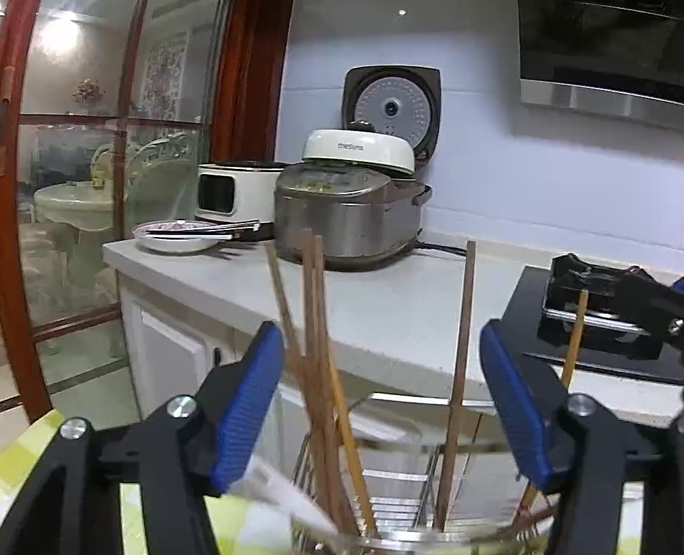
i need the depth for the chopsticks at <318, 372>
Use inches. Around 8 in
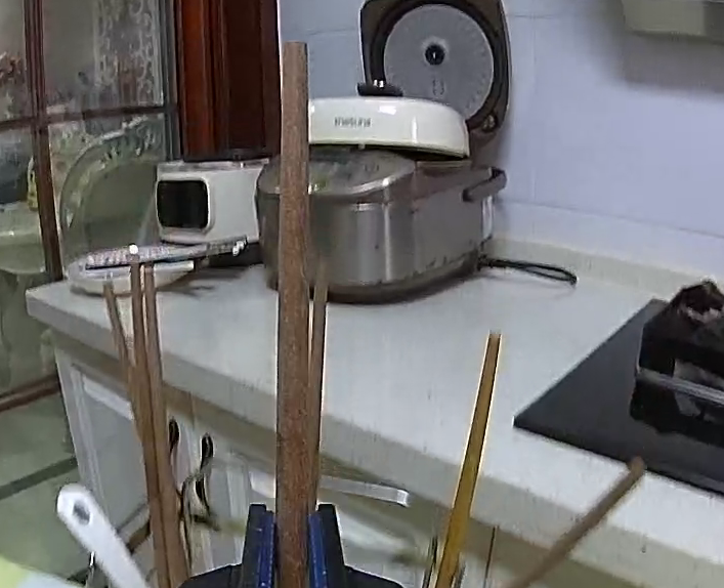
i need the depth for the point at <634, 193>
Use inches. Around 34 in
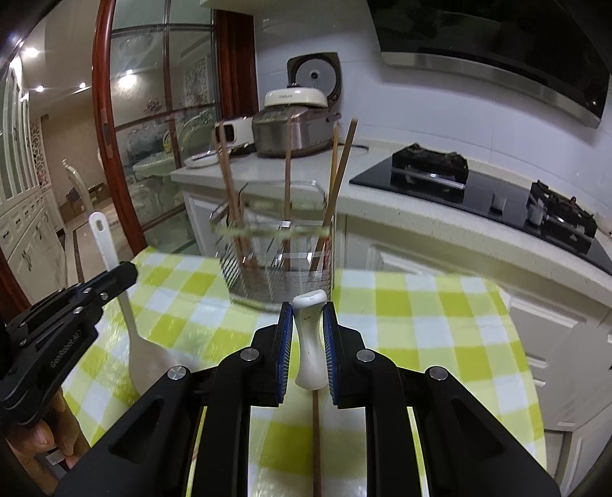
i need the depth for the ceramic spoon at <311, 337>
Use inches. Around 5 in
